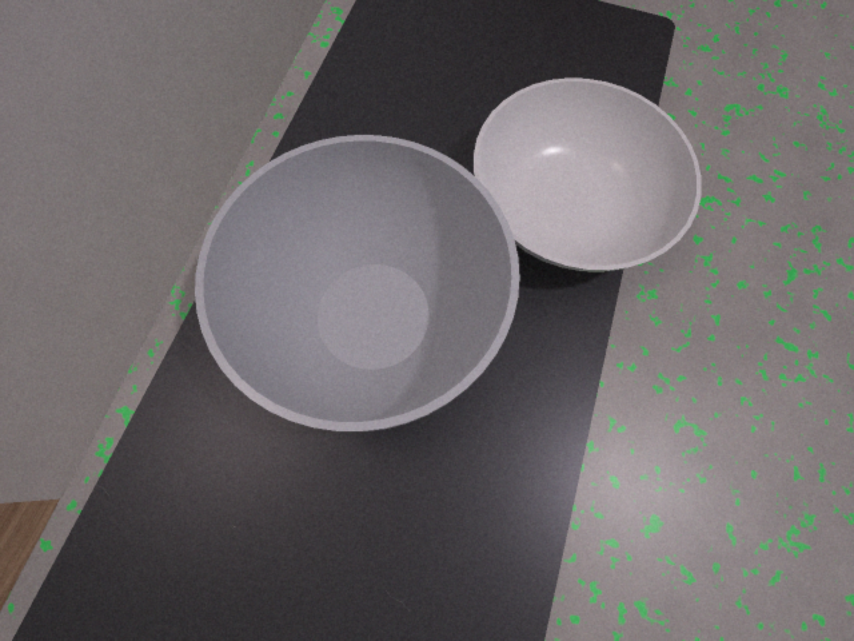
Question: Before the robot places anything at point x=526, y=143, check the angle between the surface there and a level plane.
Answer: approximately 42 degrees

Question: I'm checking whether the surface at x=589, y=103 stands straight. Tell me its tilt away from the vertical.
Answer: approximately 29 degrees

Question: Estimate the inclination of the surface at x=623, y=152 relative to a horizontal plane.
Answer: approximately 43 degrees

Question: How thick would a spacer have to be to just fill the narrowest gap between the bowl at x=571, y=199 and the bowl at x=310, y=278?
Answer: approximately 1.7 cm

